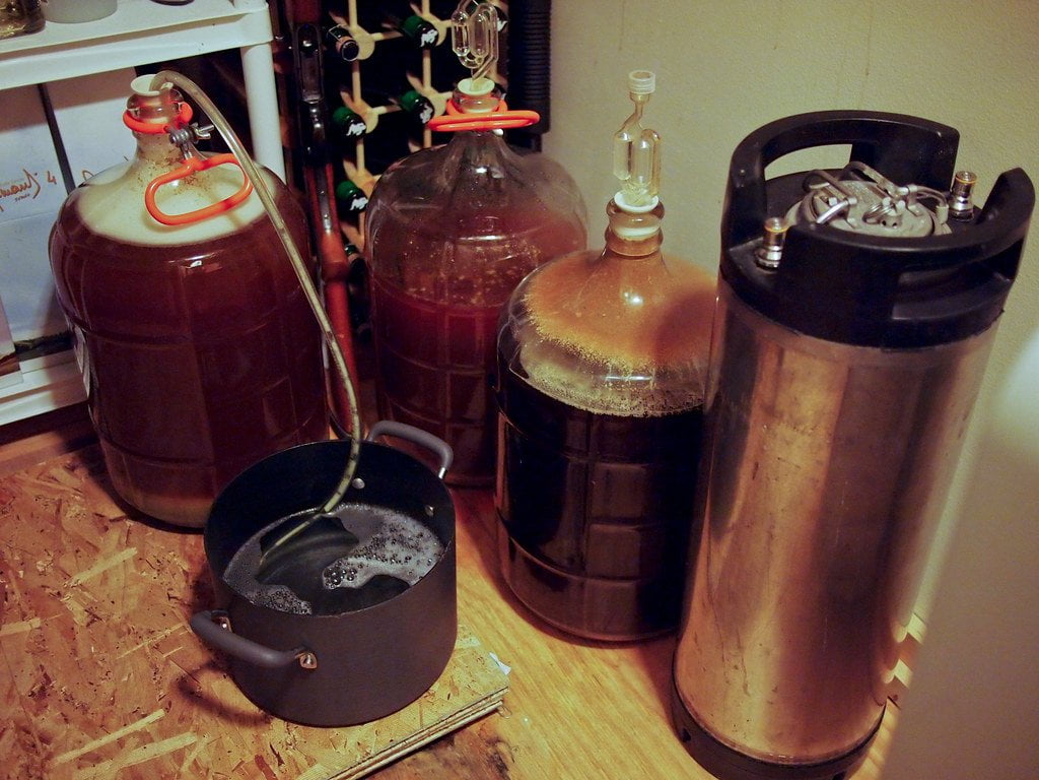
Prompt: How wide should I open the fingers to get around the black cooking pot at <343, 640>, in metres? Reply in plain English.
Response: Looks like 0.23m.

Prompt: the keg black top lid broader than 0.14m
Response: yes

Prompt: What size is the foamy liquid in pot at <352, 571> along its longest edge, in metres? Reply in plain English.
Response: Roughly 0.21m.

